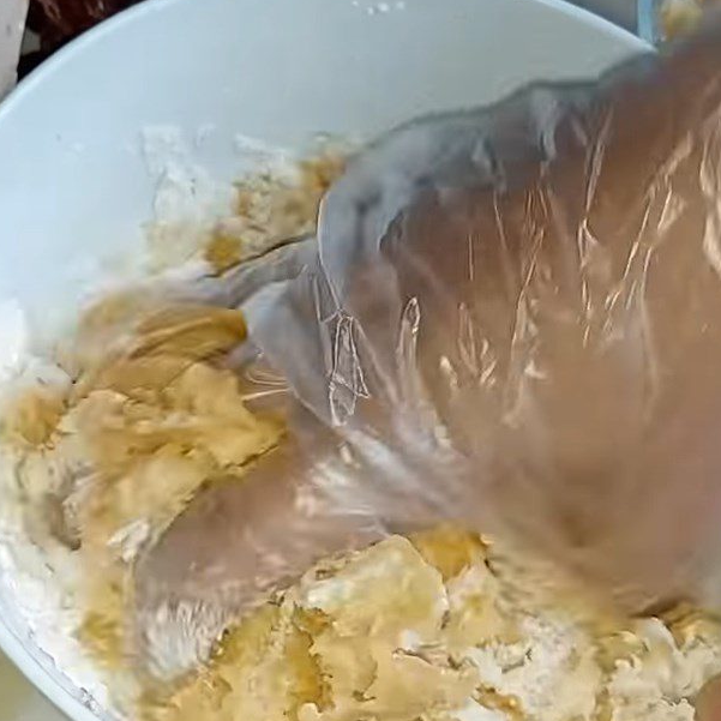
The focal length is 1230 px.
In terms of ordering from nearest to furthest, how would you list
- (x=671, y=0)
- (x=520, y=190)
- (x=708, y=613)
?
(x=520, y=190)
(x=708, y=613)
(x=671, y=0)

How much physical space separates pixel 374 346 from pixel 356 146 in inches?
8.8

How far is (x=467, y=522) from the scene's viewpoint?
438mm

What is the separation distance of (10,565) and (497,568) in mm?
193

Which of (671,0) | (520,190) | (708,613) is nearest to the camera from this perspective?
(520,190)

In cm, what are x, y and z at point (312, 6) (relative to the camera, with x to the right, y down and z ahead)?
(-2, -15, 54)

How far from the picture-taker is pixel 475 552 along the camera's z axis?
482 millimetres

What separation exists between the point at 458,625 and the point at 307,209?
224mm

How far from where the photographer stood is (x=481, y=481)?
1.32 ft

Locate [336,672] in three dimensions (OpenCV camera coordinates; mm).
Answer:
(-9, 122, 479)

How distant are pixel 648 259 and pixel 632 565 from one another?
14 centimetres

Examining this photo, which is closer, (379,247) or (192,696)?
(379,247)

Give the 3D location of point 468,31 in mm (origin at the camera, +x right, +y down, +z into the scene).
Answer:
(48, -147, 554)

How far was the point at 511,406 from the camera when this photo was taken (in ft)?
1.20

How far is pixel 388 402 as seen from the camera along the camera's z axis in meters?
0.40

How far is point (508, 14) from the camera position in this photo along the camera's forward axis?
544 mm

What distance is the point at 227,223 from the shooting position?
60cm

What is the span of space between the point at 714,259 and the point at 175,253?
321 millimetres

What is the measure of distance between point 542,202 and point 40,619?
0.27 metres

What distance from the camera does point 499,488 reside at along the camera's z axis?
40 cm

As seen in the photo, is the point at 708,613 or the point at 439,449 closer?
the point at 439,449

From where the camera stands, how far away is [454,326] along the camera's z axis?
14.5 inches

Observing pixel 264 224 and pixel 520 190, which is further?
pixel 264 224
